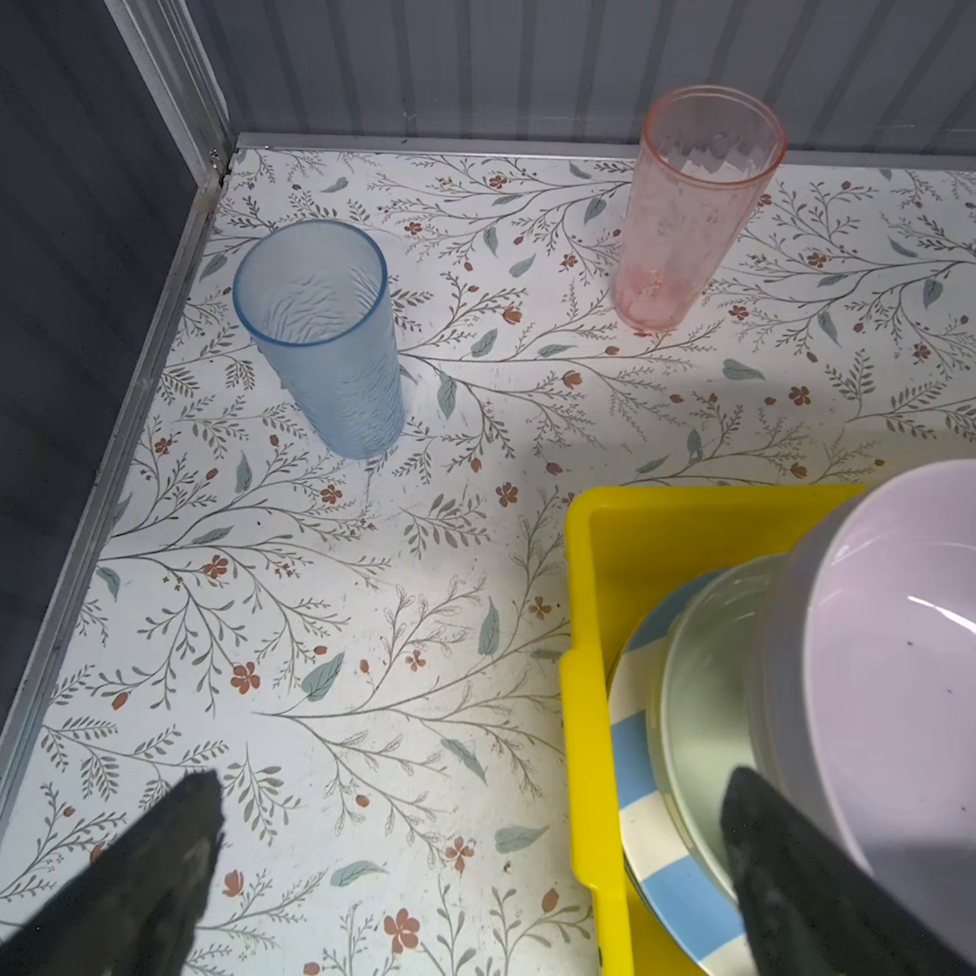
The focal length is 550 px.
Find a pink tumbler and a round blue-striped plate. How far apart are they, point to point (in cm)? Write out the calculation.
Pink tumbler: pixel (711, 154), depth ≈ 36.7 cm
Round blue-striped plate: pixel (700, 917), depth ≈ 25.7 cm
Offset in the image plane ≈ 40.0 cm
Depth offset = 36.7 − 25.7 = 11.0 cm
Total distance = √(offset in the image plane² + depth offset²) = √(40.0² + 11.0²) = 41.5 cm
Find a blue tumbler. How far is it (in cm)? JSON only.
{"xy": [310, 289], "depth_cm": 34.7}
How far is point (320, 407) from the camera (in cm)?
33.7
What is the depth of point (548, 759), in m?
0.329
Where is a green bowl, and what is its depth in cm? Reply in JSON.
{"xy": [700, 740], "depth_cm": 22.8}
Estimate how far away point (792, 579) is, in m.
0.170
